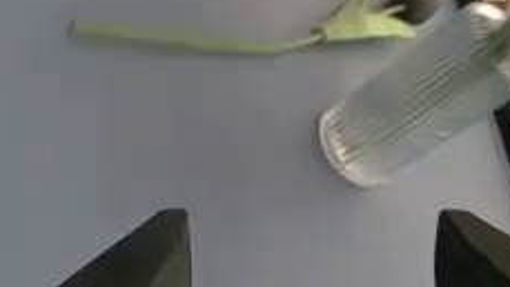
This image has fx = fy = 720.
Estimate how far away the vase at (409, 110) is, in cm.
39.7
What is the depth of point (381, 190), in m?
0.441
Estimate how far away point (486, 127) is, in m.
0.570
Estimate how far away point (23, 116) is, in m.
0.295
